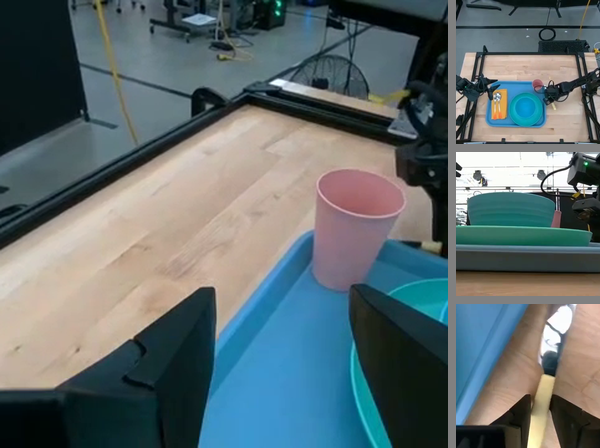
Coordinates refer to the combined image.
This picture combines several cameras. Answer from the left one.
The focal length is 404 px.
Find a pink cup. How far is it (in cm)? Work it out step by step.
Pixel: (357, 227)
Edge pixels: (315, 228), (390, 232)
Size in pixels = √((390 − 315)² + (232 − 228)²) = 75 px
True size ≈ 6.9 cm
Distance from the camera = focal length × true size ÷ size in pixels = 404 × 6.9 ÷ 75 = 37.2 cm
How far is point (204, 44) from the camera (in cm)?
434.0
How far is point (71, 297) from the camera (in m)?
0.395
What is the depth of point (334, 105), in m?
0.790
